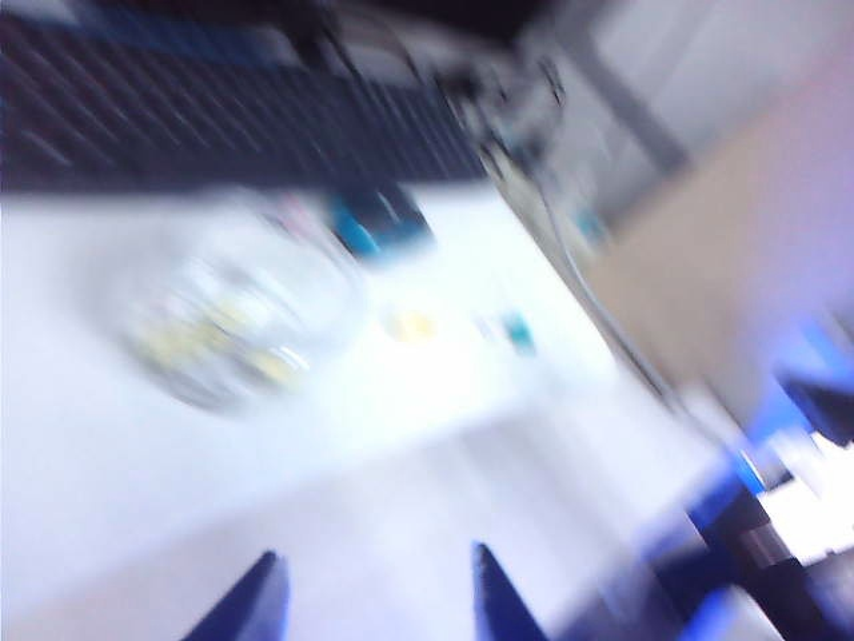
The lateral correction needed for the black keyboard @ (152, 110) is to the left.
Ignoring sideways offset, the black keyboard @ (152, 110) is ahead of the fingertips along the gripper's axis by 33.3 cm.
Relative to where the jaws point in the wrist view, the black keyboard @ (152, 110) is 1.0 cm up.
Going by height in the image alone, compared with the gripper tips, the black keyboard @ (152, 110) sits higher.
